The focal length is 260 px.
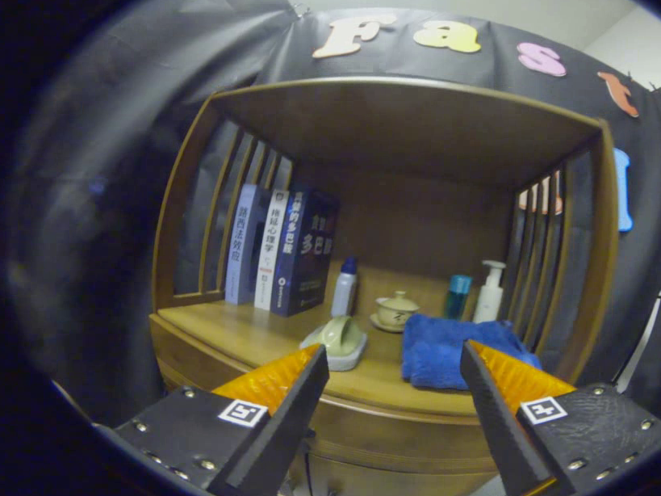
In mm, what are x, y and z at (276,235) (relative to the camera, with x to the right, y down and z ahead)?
(-102, -26, 486)

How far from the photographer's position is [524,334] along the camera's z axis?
0.300 m

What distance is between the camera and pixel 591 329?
0.146 meters

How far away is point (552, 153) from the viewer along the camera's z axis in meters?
0.257

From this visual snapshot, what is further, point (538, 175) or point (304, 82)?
point (538, 175)

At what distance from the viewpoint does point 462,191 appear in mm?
526

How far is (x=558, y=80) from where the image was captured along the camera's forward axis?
448 mm

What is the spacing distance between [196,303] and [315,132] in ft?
1.334

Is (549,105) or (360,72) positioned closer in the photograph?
(549,105)

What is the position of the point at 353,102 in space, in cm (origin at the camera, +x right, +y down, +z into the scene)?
(1.9, -22.4, 30.9)

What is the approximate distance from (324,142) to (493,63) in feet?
2.231

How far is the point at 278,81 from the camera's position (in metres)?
0.763

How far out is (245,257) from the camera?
19.26 inches

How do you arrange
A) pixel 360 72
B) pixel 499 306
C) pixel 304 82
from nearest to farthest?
1. pixel 304 82
2. pixel 499 306
3. pixel 360 72

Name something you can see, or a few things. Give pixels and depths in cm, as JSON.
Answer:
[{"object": "counter", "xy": [255, 334], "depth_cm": 37.0}, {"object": "closed drawer", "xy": [392, 439], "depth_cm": 20.0}]

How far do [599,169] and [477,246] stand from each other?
36.0 centimetres

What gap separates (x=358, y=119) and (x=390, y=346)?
408 mm

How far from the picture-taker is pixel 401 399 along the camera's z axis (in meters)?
0.231
